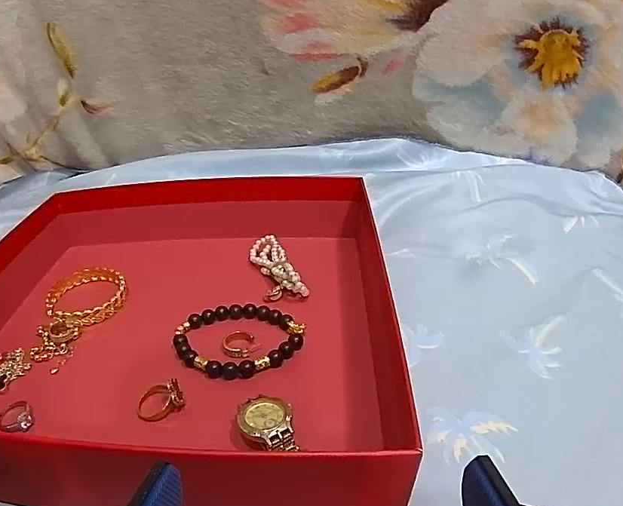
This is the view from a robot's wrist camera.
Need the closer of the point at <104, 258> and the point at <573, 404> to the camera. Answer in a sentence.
Of the point at <104, 258> and the point at <573, 404>, nearest the camera position is the point at <573, 404>.
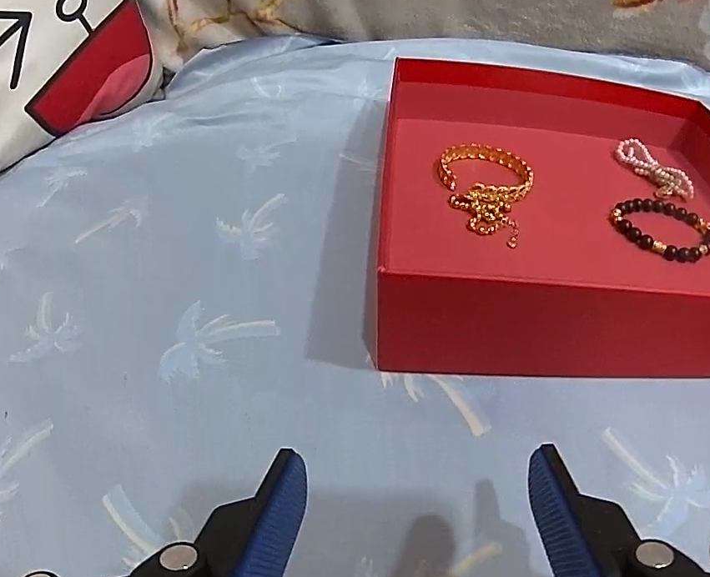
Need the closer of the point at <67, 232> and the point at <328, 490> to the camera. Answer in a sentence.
Of the point at <67, 232> and the point at <328, 490>, nearest the camera position is the point at <328, 490>.
